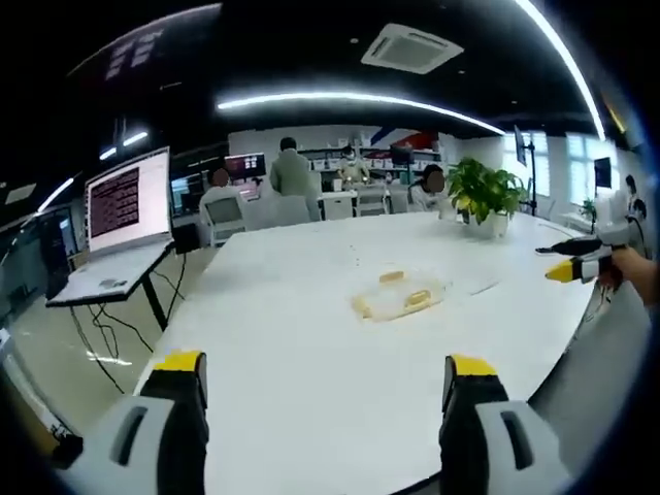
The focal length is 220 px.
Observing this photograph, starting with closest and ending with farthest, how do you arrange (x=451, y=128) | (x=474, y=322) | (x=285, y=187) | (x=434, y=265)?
1. (x=474, y=322)
2. (x=434, y=265)
3. (x=285, y=187)
4. (x=451, y=128)

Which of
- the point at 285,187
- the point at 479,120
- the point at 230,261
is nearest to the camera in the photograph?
the point at 230,261

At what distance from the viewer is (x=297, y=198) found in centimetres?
151.9

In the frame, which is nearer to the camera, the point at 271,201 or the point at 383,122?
the point at 271,201

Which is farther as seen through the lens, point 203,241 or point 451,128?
point 451,128

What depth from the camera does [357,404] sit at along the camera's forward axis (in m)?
0.21

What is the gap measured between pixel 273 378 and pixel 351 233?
75.3 centimetres

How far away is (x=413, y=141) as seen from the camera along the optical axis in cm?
553.9

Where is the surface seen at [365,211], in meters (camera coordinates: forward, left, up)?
(3.162, -0.583, 0.653)

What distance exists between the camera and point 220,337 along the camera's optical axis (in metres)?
0.34

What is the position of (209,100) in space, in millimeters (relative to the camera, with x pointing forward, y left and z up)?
(2967, 2264, 3019)

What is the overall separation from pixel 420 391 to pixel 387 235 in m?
0.71

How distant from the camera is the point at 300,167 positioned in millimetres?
2485

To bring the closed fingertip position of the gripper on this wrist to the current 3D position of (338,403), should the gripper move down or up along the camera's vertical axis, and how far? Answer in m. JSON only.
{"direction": "down", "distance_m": 0.122}

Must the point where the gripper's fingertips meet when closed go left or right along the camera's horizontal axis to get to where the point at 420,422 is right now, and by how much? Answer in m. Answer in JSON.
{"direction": "right", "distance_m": 0.104}

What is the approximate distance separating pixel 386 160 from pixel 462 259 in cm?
584.8

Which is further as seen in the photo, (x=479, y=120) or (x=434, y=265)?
(x=479, y=120)

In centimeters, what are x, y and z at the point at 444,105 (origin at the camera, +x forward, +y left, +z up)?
(350.9, -269.6, 341.0)

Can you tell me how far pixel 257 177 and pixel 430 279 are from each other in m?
3.22

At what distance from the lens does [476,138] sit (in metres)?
4.71

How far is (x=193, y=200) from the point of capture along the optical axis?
4.30 metres

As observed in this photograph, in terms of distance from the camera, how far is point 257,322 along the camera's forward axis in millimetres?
381

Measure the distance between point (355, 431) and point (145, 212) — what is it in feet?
2.04

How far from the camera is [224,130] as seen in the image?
14.822 ft

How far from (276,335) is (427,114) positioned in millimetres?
6354

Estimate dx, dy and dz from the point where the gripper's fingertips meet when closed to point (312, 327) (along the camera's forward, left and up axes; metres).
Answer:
(0.233, 0.020, -0.072)

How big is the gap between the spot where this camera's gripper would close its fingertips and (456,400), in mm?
84
